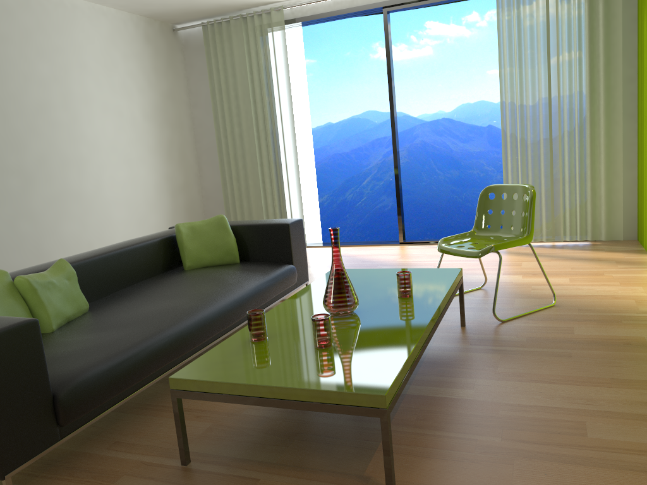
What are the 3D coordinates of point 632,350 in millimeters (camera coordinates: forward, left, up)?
(2721, -1499, -523)

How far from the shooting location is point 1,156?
433 cm

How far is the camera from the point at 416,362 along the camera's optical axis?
2.11 meters

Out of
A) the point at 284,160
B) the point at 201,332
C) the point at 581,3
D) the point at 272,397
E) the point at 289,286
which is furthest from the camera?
the point at 284,160

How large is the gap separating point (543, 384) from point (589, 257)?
258 cm

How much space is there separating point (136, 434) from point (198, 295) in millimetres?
911

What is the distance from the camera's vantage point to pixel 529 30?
5038mm

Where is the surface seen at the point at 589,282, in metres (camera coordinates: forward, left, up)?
(3.94, -1.87, -0.28)

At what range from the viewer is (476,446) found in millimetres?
2016

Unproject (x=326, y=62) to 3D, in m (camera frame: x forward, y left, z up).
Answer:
(11.64, -0.07, 3.74)

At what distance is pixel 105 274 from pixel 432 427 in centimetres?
209

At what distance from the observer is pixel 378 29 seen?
37.8 ft

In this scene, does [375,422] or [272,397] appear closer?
[272,397]

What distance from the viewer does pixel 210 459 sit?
2096 mm

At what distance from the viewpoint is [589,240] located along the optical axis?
530 cm

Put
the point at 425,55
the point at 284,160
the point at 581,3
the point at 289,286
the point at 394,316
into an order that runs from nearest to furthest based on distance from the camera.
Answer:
the point at 394,316, the point at 289,286, the point at 581,3, the point at 284,160, the point at 425,55

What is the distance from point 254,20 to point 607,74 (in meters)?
3.50

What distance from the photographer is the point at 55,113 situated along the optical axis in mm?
4814

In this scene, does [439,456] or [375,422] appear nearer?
[439,456]

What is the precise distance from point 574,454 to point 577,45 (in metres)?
4.11

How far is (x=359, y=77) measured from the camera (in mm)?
11727

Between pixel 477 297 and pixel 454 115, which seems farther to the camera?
pixel 454 115

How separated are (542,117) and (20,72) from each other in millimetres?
4486
